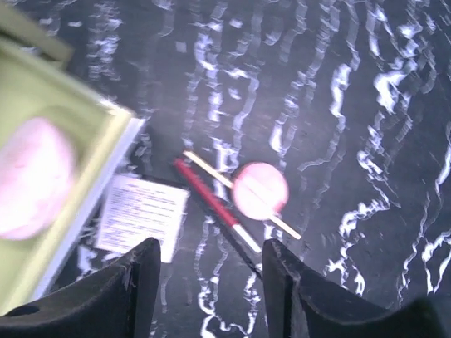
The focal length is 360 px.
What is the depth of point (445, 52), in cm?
38.3
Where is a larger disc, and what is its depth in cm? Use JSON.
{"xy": [25, 189], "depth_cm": 23.6}
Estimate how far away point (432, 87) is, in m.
0.39
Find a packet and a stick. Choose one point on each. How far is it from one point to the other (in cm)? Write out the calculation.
Packet: at (143, 212), depth ≈ 37.2 cm
Stick: at (212, 203), depth ≈ 37.7 cm
Offset in the image plane ≈ 7.2 cm
Depth offset = 37.7 - 37.2 = 0.5 cm
Straight-line distance = √(offset in the image plane² + depth offset²) = √(7.2² + 0.5²) = 7.2 cm
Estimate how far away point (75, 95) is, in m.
0.27
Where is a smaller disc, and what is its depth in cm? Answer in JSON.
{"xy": [260, 189], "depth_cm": 37.2}
